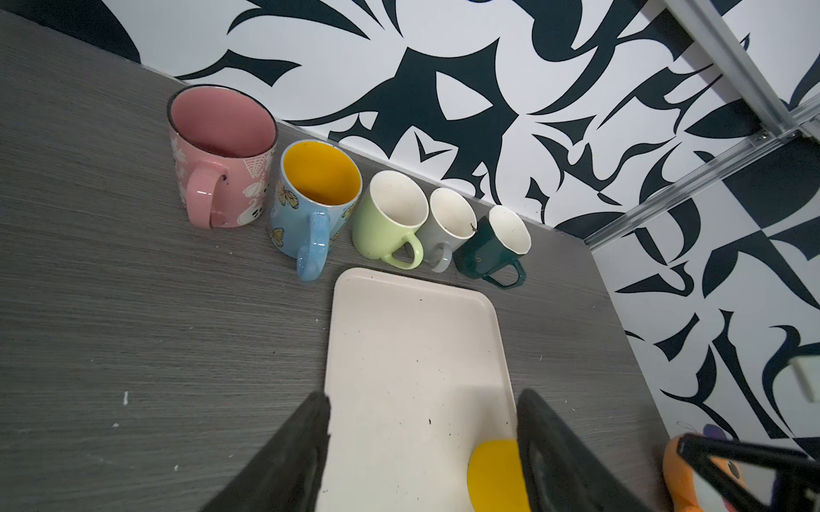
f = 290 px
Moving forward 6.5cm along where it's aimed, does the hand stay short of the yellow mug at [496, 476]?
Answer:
Yes
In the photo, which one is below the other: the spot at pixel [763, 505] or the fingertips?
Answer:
The spot at pixel [763, 505]
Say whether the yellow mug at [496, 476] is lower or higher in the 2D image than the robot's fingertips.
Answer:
Lower
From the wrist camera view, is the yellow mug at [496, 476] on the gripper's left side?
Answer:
No
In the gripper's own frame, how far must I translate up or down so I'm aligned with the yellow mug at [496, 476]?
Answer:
Down 25.9cm
